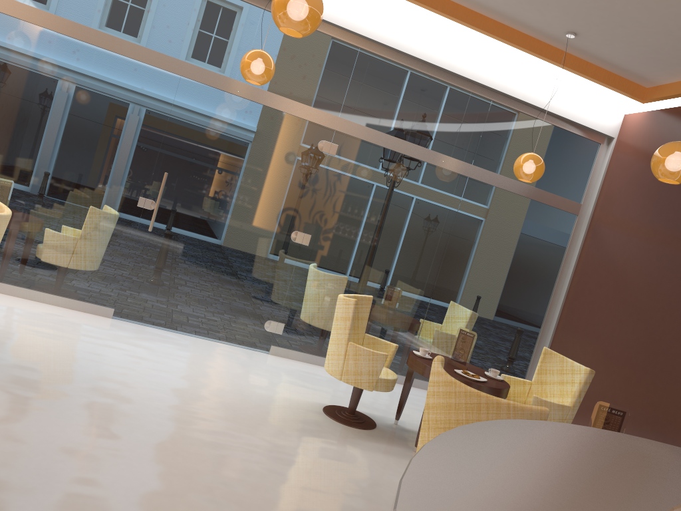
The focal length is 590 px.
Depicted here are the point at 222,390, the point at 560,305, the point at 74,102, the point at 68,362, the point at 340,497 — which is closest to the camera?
the point at 340,497

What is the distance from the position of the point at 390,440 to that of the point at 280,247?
2409mm

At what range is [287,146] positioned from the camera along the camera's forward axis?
6138 millimetres

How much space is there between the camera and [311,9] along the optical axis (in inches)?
127

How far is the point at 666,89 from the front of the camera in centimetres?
628

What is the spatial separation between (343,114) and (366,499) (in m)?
4.00

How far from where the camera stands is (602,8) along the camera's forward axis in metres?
5.11

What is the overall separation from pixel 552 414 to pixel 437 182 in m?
2.87

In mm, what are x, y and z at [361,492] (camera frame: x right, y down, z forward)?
(130, 1464, 3653)

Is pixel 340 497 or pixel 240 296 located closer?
pixel 340 497

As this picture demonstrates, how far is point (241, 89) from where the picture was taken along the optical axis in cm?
593

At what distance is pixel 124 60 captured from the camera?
5.63 m

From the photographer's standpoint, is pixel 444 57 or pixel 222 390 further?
pixel 444 57

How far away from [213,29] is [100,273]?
2.65m

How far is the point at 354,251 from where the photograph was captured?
6467mm

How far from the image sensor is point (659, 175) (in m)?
4.10

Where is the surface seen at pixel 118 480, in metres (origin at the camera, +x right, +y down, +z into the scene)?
(-1.11, 1.12, 2.95)

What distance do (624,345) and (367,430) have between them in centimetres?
303

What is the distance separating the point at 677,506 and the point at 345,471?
266 centimetres

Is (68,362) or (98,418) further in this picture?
(68,362)

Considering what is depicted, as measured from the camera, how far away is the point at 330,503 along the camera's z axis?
11.1 ft

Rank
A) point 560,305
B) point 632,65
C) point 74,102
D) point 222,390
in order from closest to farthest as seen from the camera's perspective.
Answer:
point 222,390 < point 74,102 < point 632,65 < point 560,305

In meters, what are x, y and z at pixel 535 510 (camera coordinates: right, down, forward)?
(0.39, 0.51, 1.18)
